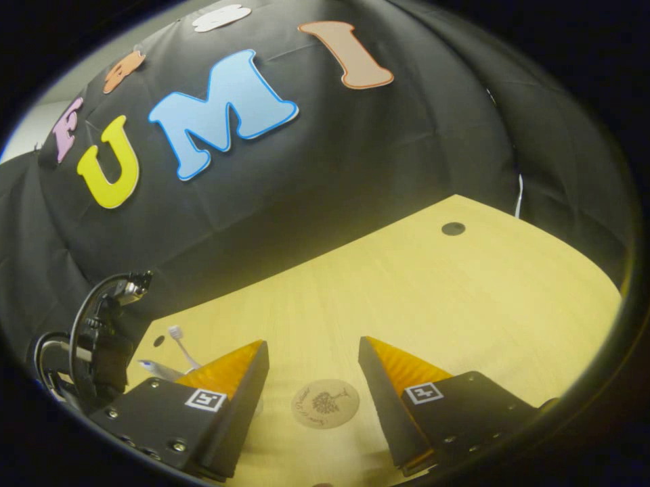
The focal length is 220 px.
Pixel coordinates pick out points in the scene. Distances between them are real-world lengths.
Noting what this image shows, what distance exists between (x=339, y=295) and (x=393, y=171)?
33.7 centimetres

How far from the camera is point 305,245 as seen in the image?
0.545 metres

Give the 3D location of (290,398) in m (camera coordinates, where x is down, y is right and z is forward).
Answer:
(0.223, -0.039, 0.218)

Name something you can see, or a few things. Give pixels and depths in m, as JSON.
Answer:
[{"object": "coaster", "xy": [326, 404], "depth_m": 0.198}]

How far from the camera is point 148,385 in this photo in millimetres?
52

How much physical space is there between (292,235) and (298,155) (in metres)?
0.212

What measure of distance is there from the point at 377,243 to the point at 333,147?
0.846ft

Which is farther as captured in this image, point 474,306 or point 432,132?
point 432,132

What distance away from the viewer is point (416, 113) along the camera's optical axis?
414mm

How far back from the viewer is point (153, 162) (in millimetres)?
413

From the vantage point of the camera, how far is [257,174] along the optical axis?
455 mm

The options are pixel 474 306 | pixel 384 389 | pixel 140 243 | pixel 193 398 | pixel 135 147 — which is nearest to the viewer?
pixel 193 398

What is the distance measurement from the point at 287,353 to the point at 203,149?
1.670ft

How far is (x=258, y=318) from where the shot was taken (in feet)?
1.353

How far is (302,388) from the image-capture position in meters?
0.229

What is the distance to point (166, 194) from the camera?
0.458 m

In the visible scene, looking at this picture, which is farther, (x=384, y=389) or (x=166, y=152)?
(x=166, y=152)

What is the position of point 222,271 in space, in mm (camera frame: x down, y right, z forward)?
(83, -280, 562)
